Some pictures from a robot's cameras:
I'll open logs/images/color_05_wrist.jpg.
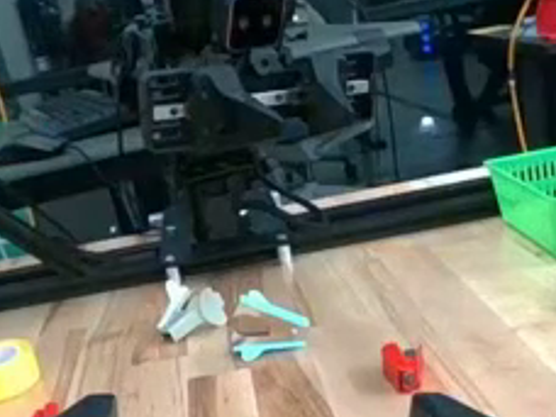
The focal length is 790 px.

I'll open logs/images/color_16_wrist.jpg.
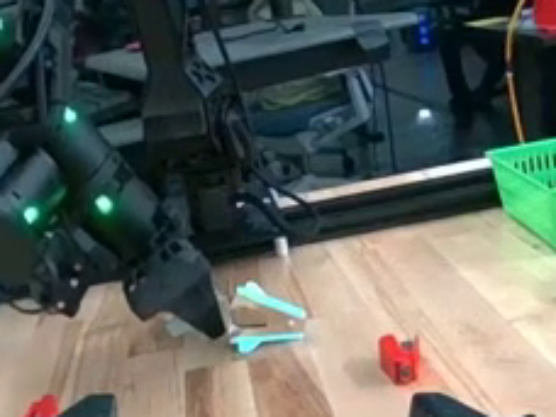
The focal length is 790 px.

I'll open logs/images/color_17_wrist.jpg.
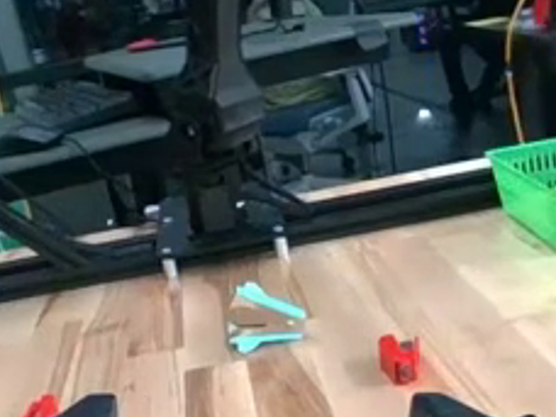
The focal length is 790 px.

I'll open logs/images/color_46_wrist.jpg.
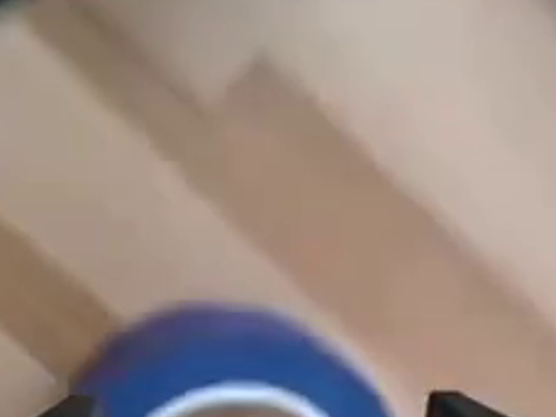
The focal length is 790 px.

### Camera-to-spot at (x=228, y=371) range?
12.5 centimetres

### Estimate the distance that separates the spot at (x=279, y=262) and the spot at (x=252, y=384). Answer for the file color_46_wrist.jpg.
3.1 centimetres

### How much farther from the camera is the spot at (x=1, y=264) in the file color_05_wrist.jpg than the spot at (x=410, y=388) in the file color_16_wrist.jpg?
32.0 centimetres

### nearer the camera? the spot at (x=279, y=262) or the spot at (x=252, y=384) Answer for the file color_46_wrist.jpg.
the spot at (x=252, y=384)

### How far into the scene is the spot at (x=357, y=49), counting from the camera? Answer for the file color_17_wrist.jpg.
127.9 centimetres

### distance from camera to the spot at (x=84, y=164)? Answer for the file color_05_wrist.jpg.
114.9 centimetres

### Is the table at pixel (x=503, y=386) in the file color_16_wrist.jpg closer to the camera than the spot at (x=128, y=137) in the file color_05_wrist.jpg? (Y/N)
Y

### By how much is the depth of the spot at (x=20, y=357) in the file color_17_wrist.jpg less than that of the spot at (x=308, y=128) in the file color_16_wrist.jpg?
266.6 centimetres

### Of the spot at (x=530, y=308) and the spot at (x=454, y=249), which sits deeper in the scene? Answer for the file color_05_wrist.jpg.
the spot at (x=454, y=249)

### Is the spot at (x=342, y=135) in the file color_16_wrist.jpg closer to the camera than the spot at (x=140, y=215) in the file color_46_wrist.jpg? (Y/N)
N

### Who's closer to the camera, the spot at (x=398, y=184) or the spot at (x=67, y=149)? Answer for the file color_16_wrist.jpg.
the spot at (x=67, y=149)

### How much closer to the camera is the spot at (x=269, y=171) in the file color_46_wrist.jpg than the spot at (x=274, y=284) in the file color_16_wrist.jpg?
52.8 centimetres

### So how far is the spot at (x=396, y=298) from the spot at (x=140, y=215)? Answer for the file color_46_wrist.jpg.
5.3 centimetres

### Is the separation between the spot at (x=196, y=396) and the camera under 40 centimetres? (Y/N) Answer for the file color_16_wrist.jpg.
N

